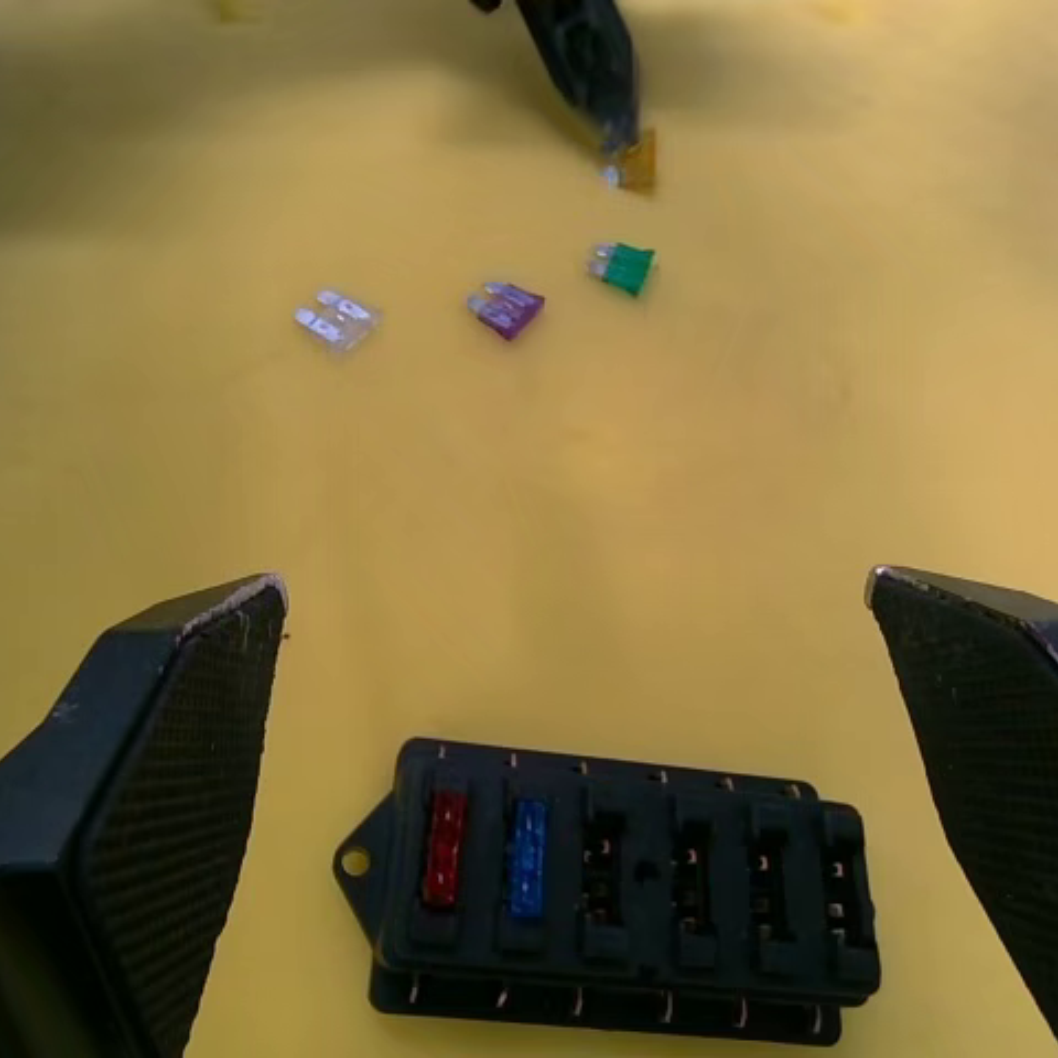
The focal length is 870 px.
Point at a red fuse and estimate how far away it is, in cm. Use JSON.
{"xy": [450, 803], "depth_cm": 15.8}
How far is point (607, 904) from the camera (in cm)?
15.4
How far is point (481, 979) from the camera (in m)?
0.15
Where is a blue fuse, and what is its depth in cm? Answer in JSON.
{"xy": [530, 814], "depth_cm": 15.8}
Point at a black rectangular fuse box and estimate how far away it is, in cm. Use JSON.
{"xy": [519, 882], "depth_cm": 15.2}
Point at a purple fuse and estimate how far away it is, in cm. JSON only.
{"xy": [510, 307], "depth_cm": 24.6}
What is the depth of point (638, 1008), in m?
0.16
